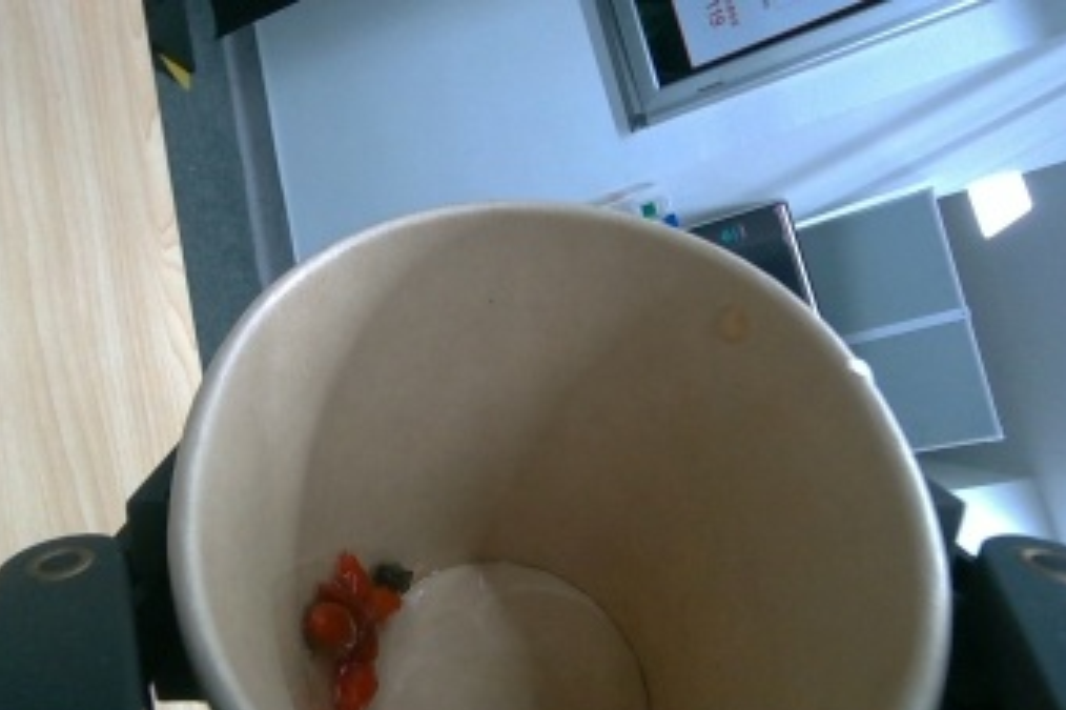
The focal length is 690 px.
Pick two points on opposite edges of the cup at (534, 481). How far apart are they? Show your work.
True span ≈ 7.4 cm
Edges: (175, 481), (922, 481)
Span in pixels = 922 - 175 = 747 px
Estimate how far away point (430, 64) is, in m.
1.566
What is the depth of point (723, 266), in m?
0.088
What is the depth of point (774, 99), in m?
1.304
